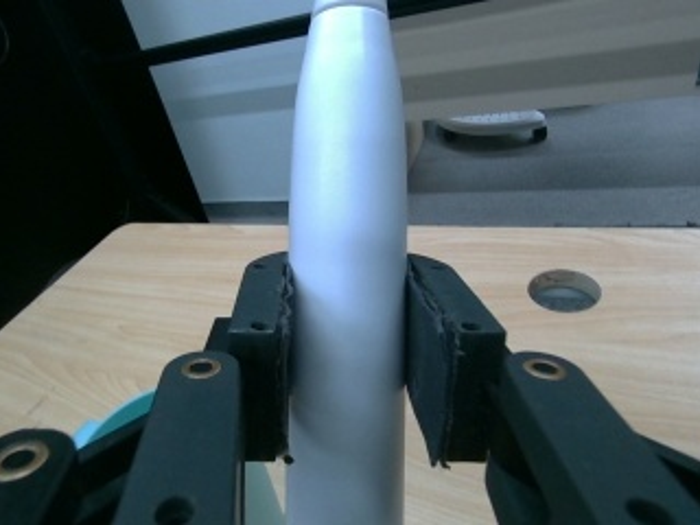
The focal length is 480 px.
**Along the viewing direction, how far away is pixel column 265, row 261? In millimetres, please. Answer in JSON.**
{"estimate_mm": 102}

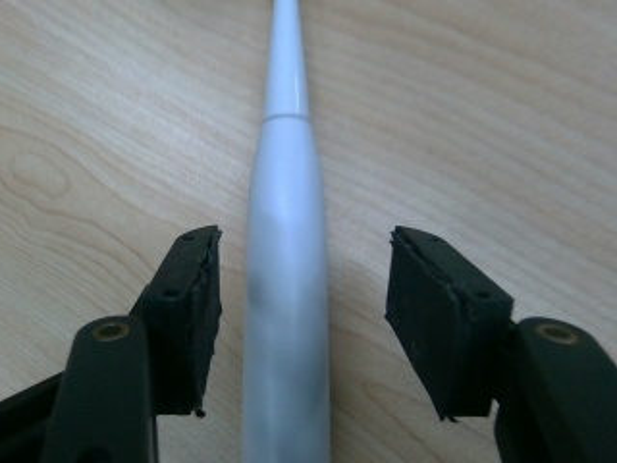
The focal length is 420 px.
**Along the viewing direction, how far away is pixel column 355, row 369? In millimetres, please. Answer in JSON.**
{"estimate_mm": 134}

